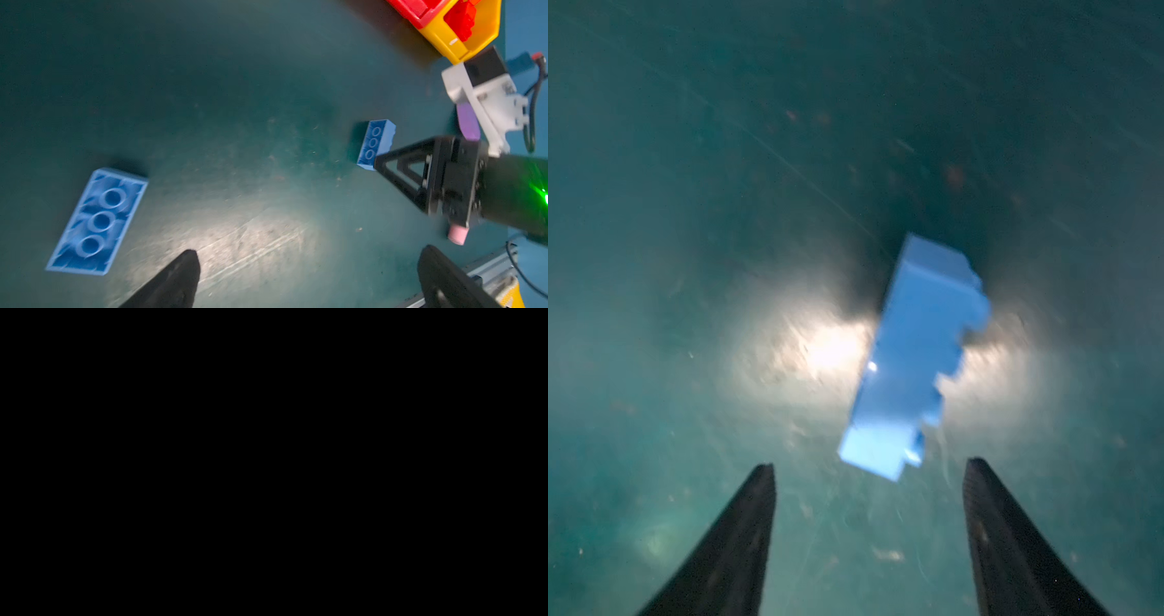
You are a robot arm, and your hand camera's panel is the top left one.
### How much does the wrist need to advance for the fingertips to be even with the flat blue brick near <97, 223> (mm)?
53 mm

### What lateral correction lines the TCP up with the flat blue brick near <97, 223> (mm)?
left 148 mm

